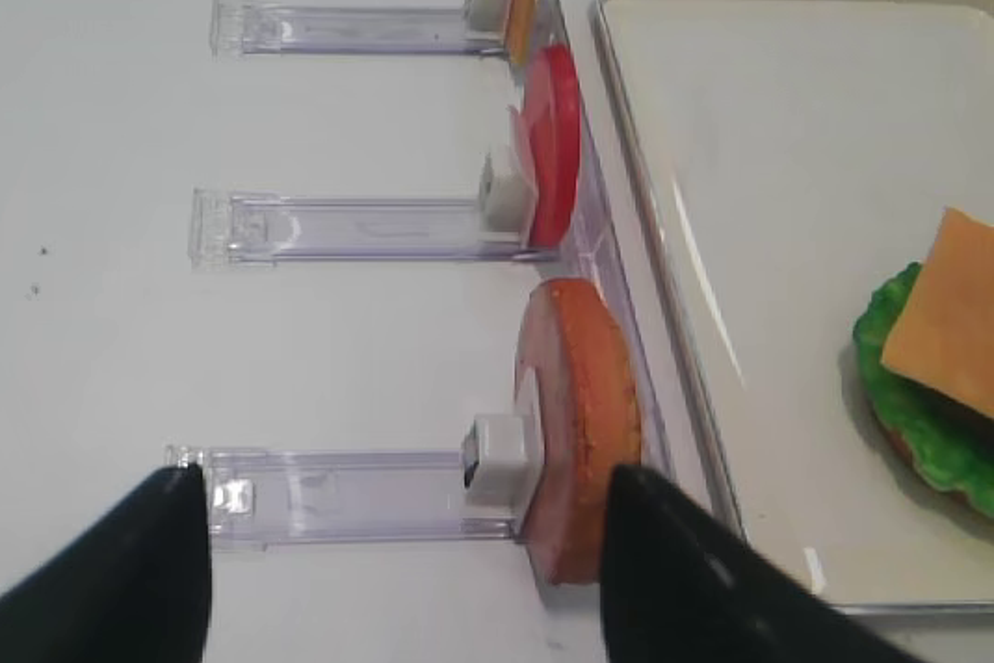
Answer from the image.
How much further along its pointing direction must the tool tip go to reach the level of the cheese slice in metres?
0.19 meters
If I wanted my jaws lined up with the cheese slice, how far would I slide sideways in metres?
Right: 0.19 meters
